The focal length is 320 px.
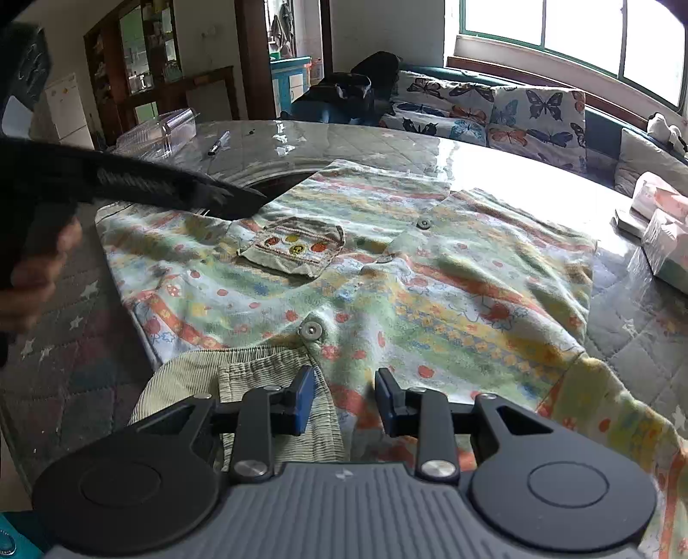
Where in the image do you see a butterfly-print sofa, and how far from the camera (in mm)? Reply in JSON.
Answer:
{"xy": [494, 111], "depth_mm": 1392}

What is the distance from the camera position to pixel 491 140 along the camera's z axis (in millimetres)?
1419

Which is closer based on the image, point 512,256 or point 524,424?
point 524,424

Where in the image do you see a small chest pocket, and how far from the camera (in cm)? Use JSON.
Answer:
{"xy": [296, 250], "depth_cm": 27.0}

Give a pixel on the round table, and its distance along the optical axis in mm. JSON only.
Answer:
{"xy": [378, 142], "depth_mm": 474}

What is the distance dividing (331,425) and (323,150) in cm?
41.8

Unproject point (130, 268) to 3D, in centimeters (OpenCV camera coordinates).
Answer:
(-20.8, -2.9, 26.4)

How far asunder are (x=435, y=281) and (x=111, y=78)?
4926 millimetres

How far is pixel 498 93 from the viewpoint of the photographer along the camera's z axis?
1336mm

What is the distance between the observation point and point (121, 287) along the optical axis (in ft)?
0.790

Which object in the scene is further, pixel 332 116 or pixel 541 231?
pixel 332 116

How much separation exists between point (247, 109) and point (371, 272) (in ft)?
9.131

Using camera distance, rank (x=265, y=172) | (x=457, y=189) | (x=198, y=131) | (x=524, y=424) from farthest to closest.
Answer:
(x=198, y=131), (x=265, y=172), (x=457, y=189), (x=524, y=424)

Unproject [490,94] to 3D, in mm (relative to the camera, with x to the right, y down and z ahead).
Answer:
(804, -1111, 1356)

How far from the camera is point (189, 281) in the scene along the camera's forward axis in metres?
0.241

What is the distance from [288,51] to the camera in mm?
3124

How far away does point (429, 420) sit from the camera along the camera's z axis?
0.251ft

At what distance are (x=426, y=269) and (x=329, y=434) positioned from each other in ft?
0.496

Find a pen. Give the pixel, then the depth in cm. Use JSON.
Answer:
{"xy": [216, 144], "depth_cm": 50.0}

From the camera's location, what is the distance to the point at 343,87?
1.337 m

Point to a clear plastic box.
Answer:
(159, 129)

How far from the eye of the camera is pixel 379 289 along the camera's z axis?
0.215 metres
